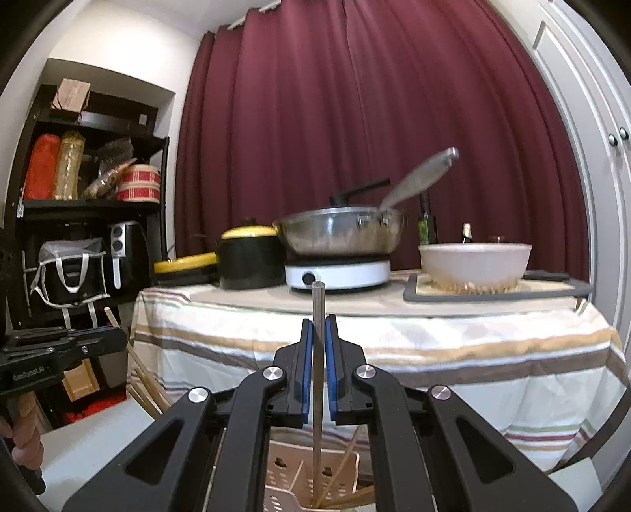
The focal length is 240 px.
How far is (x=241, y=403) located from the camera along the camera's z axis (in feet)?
0.21

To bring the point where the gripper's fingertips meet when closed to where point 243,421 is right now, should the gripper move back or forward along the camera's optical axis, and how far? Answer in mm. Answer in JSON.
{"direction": "back", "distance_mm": 73}

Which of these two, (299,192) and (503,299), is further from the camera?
(299,192)

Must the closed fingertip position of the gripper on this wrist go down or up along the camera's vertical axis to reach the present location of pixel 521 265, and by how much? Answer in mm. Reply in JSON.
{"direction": "up", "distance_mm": 36}

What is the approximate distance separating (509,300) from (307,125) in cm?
91.2

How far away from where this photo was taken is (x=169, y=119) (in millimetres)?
985

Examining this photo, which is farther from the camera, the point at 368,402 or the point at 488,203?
the point at 488,203

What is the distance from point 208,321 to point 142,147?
102.6 cm

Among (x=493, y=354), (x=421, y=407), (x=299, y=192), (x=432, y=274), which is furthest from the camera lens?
(x=299, y=192)

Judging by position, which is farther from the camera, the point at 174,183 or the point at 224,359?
the point at 174,183

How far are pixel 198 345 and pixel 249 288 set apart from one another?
0.715ft

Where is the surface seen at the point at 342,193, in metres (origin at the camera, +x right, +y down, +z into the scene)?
(0.060, -0.174, 0.565)

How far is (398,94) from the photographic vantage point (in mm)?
700

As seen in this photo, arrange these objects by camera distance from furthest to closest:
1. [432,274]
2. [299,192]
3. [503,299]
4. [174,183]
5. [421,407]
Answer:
[174,183], [299,192], [432,274], [503,299], [421,407]

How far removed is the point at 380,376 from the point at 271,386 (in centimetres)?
3.8

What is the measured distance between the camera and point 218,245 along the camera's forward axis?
65.5cm

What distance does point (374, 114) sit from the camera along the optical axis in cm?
75.7

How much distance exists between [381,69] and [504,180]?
24.93 inches

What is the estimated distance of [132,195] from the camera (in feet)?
2.59

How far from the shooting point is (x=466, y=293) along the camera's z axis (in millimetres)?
345

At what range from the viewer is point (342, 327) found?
0.39m

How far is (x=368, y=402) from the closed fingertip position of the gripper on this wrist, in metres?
0.06

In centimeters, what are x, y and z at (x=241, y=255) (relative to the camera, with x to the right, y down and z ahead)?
(-20.4, -2.7, 62.3)

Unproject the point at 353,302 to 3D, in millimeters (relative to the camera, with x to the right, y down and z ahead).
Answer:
(66, 69, 442)

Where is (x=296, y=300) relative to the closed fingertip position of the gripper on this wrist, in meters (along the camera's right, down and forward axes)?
(-0.045, 0.036, 0.365)

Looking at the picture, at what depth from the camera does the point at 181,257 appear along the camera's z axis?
1.09m

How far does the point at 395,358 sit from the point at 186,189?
119.6cm
